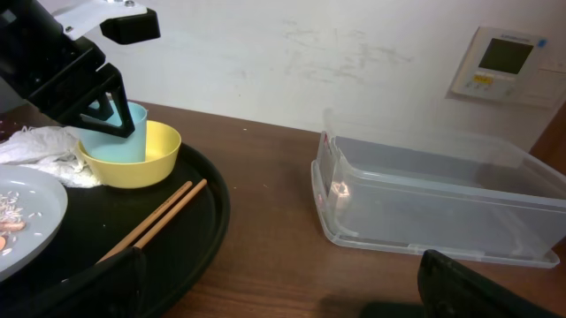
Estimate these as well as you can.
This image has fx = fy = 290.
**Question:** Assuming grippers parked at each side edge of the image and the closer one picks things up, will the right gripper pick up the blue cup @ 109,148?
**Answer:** No.

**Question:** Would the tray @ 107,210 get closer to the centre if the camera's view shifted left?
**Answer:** Yes.

